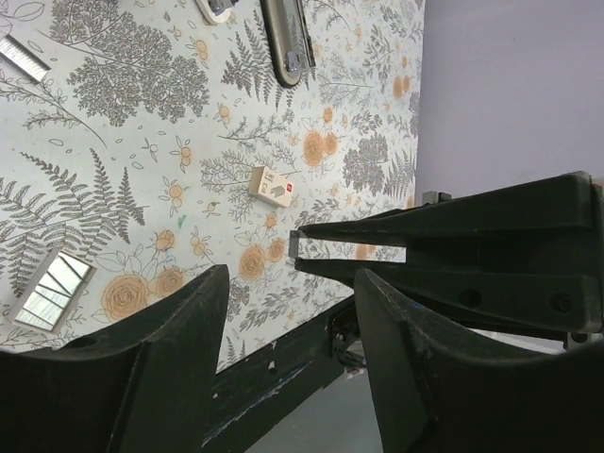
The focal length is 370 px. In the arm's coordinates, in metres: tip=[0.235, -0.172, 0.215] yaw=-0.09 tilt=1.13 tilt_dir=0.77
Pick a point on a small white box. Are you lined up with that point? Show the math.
Small white box: at (269, 186)
Spot straight below the gripper: (72, 233)
Offset right in the picture ≈ 0.193 m
Offset up in the picture ≈ 0.032 m
Picture right, in the arm's axes = (cos(yaw), sin(yaw)) = (cos(-0.09), sin(-0.09)) = (0.996, -0.090)
Picture up, in the arm's axes = (-sin(yaw), cos(yaw)) = (0.090, 0.996)
Move = offset right × picture right + offset up × picture up = 0.193 × (0.996, -0.090) + 0.032 × (0.090, 0.996) = (0.195, 0.015) m
Goal = tip + move = (0.235, -0.172) + (0.195, 0.015) = (0.430, -0.157) m
Length of the move = √(0.195² + 0.015²) = 0.196 m
Lined up (within 0.02 m)? 0.196 ≥ 0.02, so no
